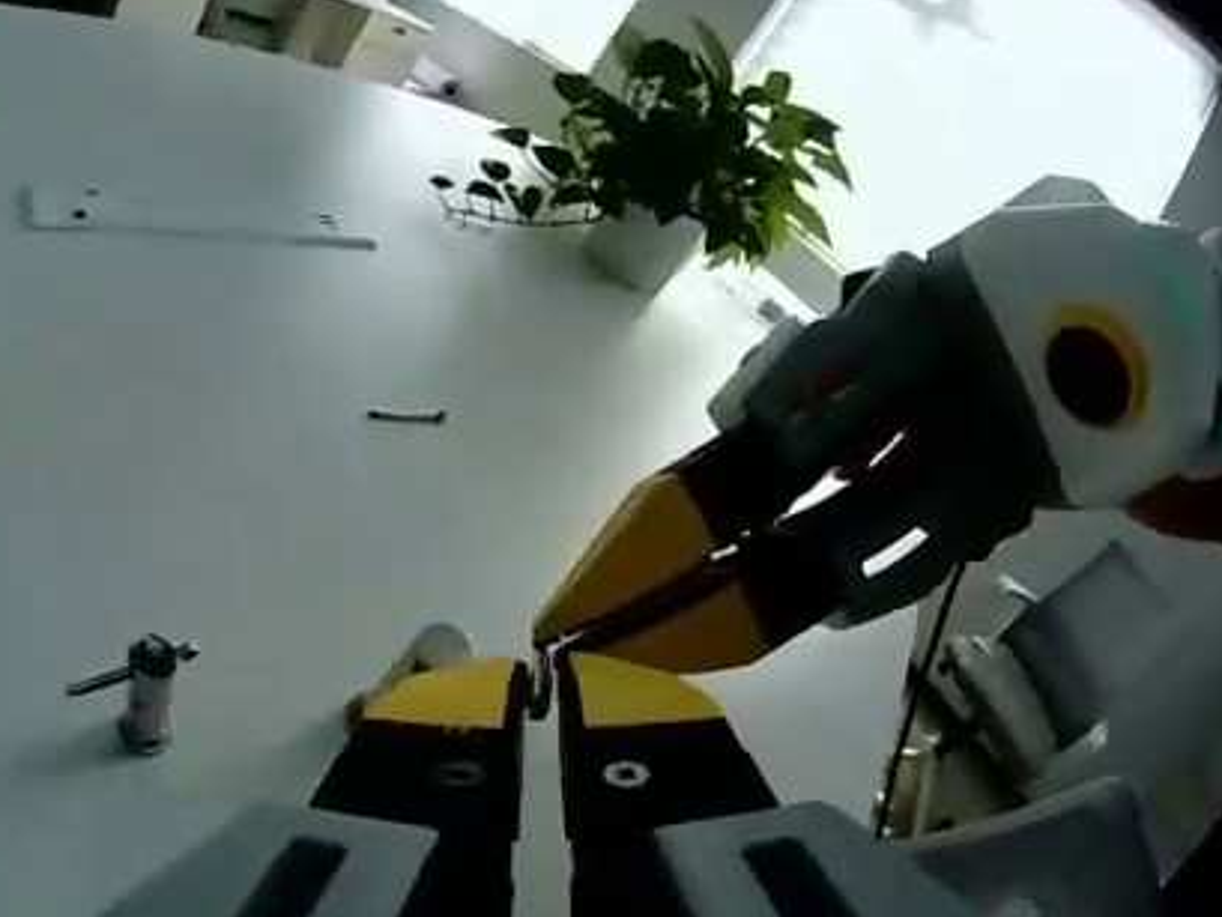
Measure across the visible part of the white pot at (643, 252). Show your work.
Physical span ≈ 12.7 cm
Edges: (597, 222), (683, 265)
Span in pixels = √((683 − 597)² + (265 − 222)²) = 96 px
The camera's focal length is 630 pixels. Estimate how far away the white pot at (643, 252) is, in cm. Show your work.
Distance from the camera = focal length × physical span / span in pixels = 630 × 12.7 / 96 = 83.3 cm
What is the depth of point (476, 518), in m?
0.335
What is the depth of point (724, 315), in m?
1.043
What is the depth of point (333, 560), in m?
0.262
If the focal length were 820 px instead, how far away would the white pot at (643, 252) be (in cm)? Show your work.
Distance from the camera = focal length × physical span / span in pixels = 820 × 12.7 / 96 = 108.5 cm
